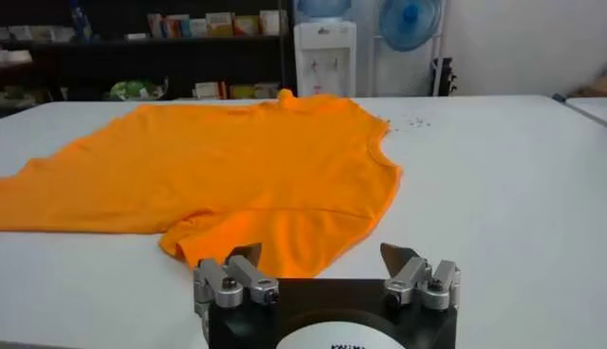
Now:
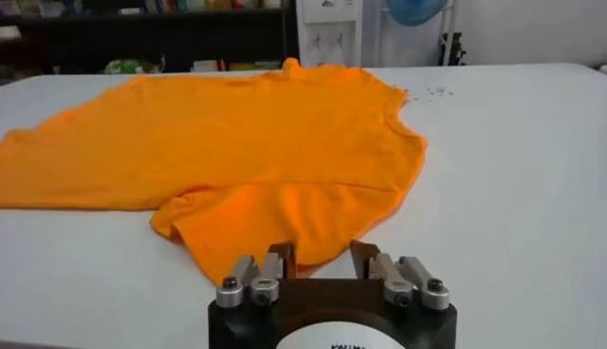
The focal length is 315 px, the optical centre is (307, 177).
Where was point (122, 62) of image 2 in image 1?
[127, 83]
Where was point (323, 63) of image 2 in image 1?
[319, 87]
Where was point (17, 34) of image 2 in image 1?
[28, 58]
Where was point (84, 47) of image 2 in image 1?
[91, 70]
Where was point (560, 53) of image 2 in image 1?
[546, 77]
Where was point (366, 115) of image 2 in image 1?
[351, 145]
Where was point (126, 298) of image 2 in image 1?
[137, 310]
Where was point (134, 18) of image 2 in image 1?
[140, 43]
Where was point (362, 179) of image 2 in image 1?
[343, 206]
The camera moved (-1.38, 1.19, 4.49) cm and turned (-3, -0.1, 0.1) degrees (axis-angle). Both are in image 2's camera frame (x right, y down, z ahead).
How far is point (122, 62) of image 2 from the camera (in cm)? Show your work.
Same point in image 1: (127, 83)
Lens distortion: small
Without the rotation = (127, 83) rotated by (3, 0.1, -0.1) degrees = (124, 65)
Parallax in y = 65 - 62 = 3 px, too small to triangulate
Depth: about 177.8 cm
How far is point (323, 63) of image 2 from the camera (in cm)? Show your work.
Same point in image 1: (319, 87)
Lens distortion: small
Without the rotation = (319, 87) rotated by (3, 0.1, -0.1) degrees = (320, 69)
Parallax in y = 69 - 63 = 6 px, too small to triangulate
Depth: about 153.1 cm
